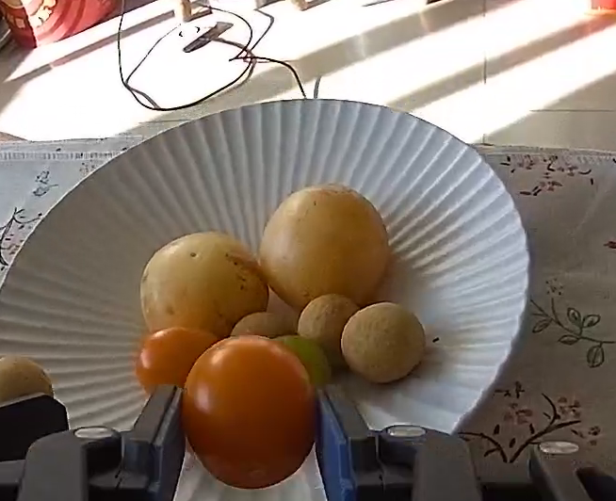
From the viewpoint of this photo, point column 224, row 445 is 129 millimeters away.
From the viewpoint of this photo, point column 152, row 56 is 1173 millimeters away.
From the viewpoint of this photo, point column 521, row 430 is 227 millimeters away.
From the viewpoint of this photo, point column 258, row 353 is 136 millimeters away.
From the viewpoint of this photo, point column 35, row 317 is 269 millimeters away.
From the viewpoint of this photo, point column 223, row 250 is 266 millimeters away.
